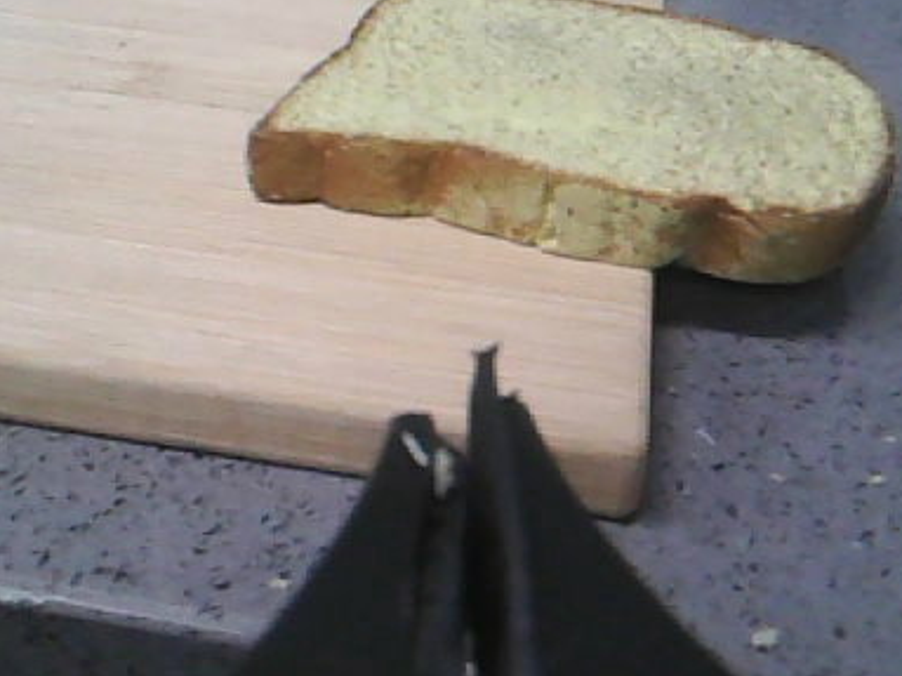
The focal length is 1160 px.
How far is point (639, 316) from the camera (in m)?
0.24
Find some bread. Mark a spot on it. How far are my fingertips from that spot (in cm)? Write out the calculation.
Where the fingertips would meet: pixel (469, 498), depth ~ 11.7 cm
Bread: pixel (571, 126), depth ~ 27.4 cm
Ahead = object depth - fingertip depth = 27.4 - 11.7 = 15.7 cm
Right of the fingertips ~ 2.8 cm
Down from the fingertips ~ -4.5 cm
Distance = sqrt(ahead**2 + right**2 + down**2) = sqrt(15.7**2 + 2.8**2 + (-4.5)**2) = 16.6 cm
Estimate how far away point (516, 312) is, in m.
0.24
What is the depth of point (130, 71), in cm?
33.0
